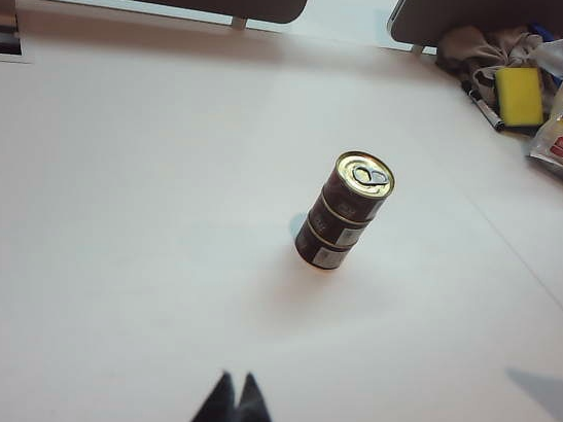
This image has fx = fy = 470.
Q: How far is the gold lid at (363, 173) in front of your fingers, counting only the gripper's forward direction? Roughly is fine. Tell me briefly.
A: The gold lid at (363, 173) is 0.30 m ahead.
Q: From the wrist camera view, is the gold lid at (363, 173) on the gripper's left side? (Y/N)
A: N
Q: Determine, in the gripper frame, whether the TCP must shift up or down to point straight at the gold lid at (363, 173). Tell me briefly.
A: The gripper should go down.
